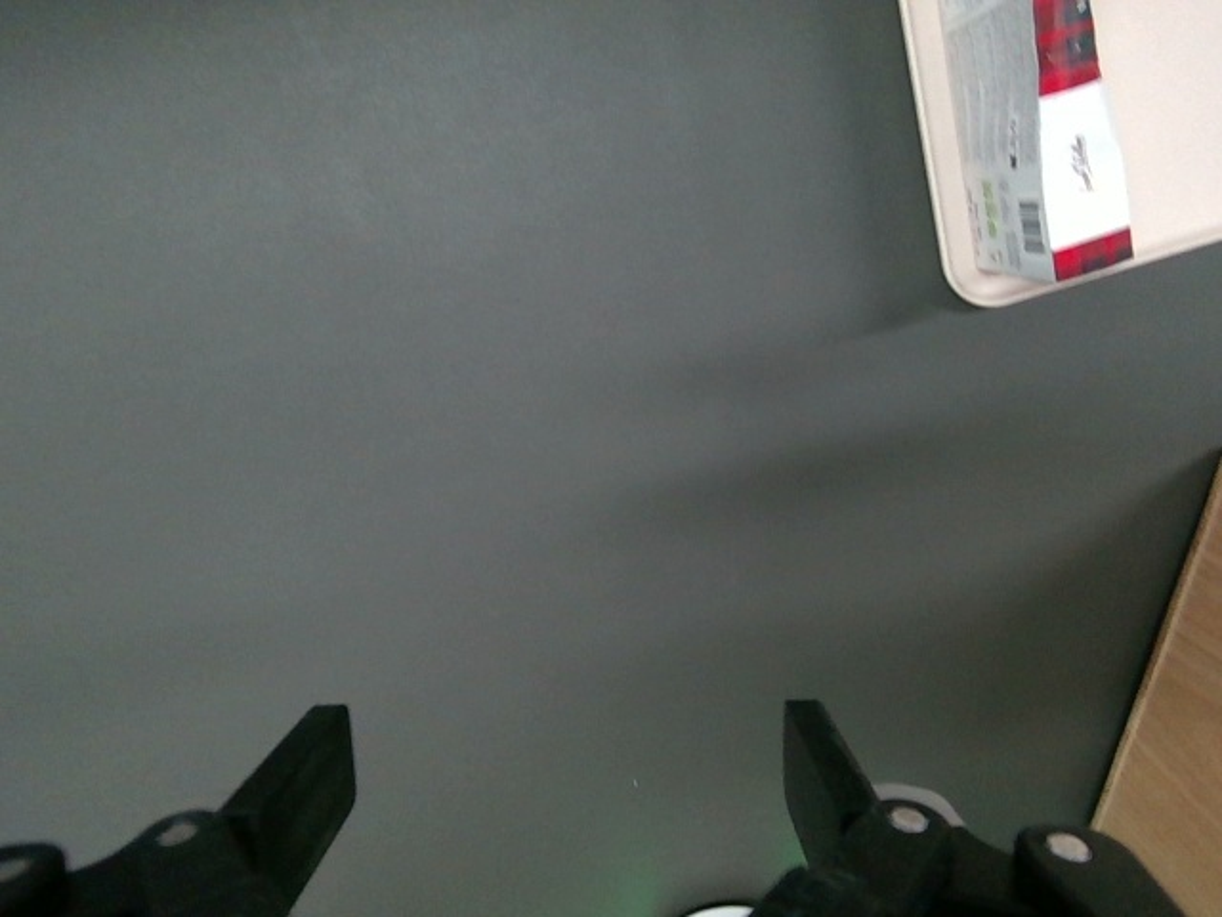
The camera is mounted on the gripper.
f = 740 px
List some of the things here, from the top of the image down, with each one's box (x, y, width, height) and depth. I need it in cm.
1. beige plastic tray: [899, 0, 323, 308]; 40.1 cm
2. white and red box: [939, 0, 193, 281]; 34.7 cm

